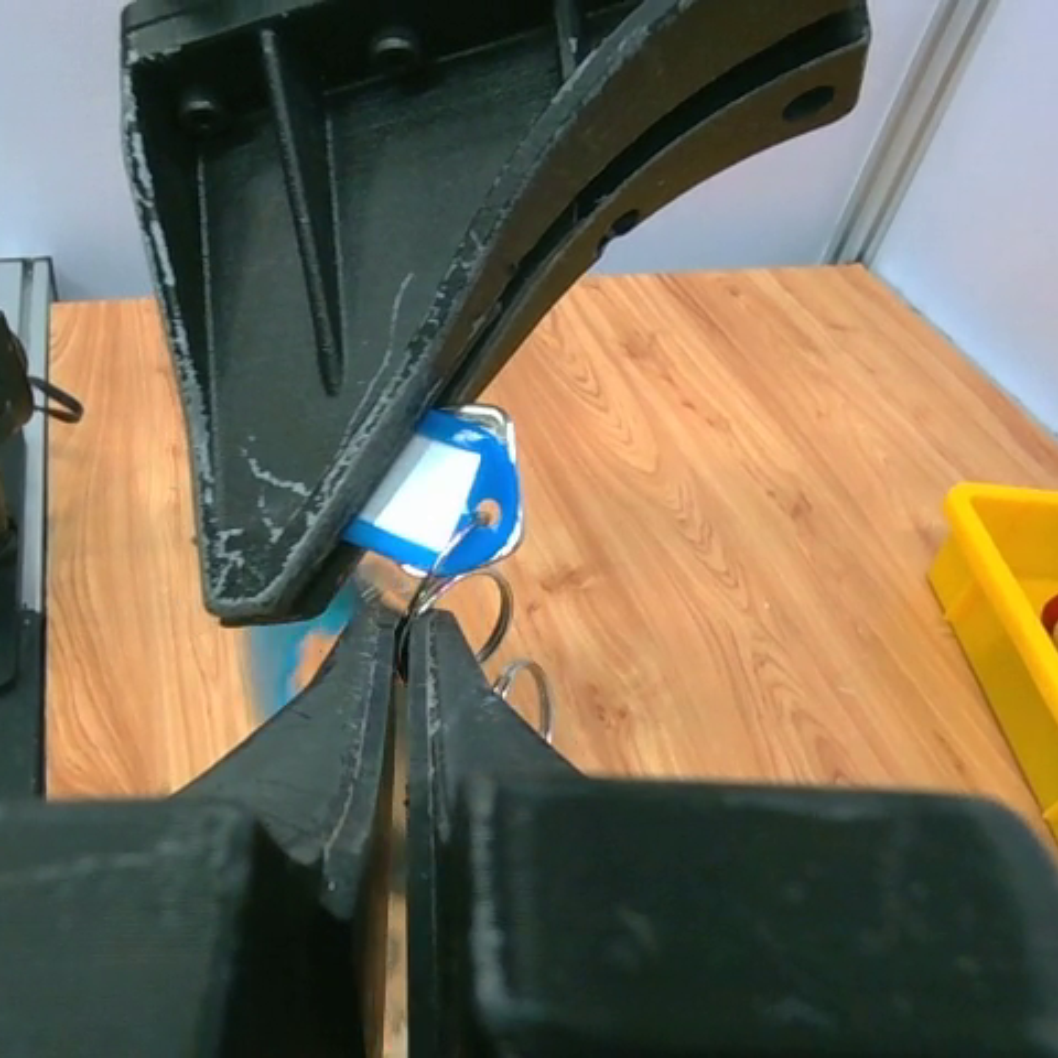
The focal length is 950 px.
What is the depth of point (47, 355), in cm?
65.3
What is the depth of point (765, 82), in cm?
12.7
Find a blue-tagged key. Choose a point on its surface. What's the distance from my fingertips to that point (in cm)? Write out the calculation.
Where the fingertips would meet: pixel (362, 638), depth ≈ 14.9 cm
Blue-tagged key: pixel (452, 479), depth ≈ 13.1 cm
Forward = object depth - fingertip depth = 13.1 - 14.9 = -1.8 cm
Right of the fingertips ≈ 1.3 cm
Down from the fingertips ≈ -2.4 cm
Straight-line distance = sqrt(forward^2 + right^2 + down^2) = sqrt((-1.8)^2 + 1.3^2 + (-2.4)^2) = 3.3 cm
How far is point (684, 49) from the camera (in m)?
0.113
